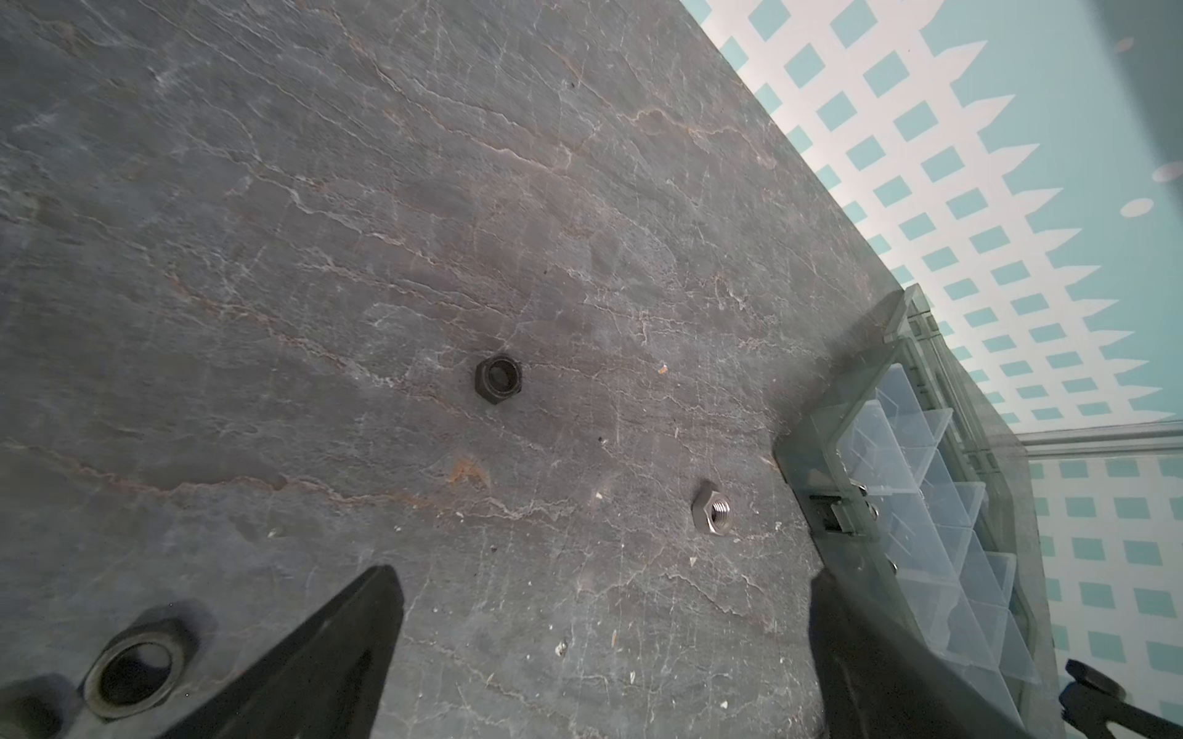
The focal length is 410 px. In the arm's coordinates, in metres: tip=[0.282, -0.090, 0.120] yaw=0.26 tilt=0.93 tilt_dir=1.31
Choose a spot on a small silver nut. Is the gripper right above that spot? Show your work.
Small silver nut: pixel (712, 504)
Spot straight below the gripper: (455, 549)
Offset right in the image: about 0.152 m
Offset up in the image: about 0.015 m
Image right, in the arm's axes = (cos(yaw), sin(yaw)) = (cos(0.26), sin(0.26)) = (0.966, 0.257)
Image up, in the arm's axes = (-sin(yaw), cos(yaw)) = (-0.257, 0.966)
Move = offset right * image right + offset up * image up = 0.152 * (0.966, 0.257) + 0.015 * (-0.257, 0.966) = (0.143, 0.054) m
New position = tip + move = (0.282, -0.090) + (0.143, 0.054) = (0.425, -0.036) m
Distance to move = sqrt(0.143^2 + 0.054^2) = 0.153 m
Lined up (within 0.02 m)? 0.153 >= 0.02, so no
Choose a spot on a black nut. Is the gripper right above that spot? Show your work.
Black nut: pixel (499, 373)
Spot straight below the gripper: (455, 549)
Offset right in the image: about 0.013 m
Offset up in the image: about 0.076 m
Image right, in the arm's axes = (cos(yaw), sin(yaw)) = (cos(0.26), sin(0.26)) = (0.966, 0.257)
Image up, in the arm's axes = (-sin(yaw), cos(yaw)) = (-0.257, 0.966)
Move = offset right * image right + offset up * image up = 0.013 * (0.966, 0.257) + 0.076 * (-0.257, 0.966) = (-0.007, 0.077) m
New position = tip + move = (0.282, -0.090) + (-0.007, 0.077) = (0.275, -0.013) m
Distance to move = sqrt((-0.007)^2 + 0.077^2) = 0.077 m
Lined up (within 0.02 m)? 0.077 >= 0.02, so no
